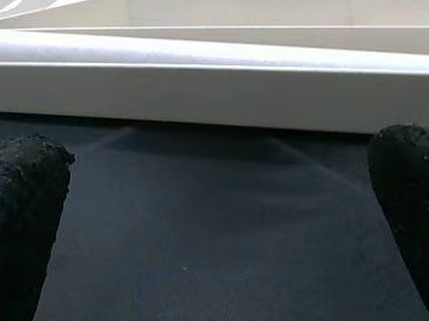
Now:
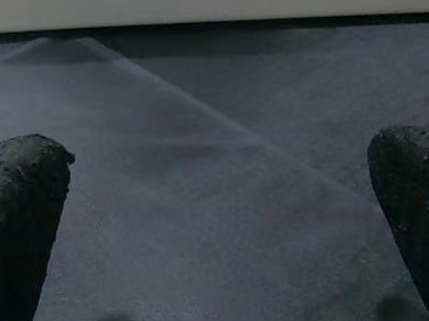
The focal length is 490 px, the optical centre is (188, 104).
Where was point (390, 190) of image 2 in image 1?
on the gripper
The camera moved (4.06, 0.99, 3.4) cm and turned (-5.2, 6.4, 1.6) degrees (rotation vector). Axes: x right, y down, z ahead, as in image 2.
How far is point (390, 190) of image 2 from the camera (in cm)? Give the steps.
Match in image 1: it moves with the camera, so can't triangulate
Depth ≈ 9.2 cm
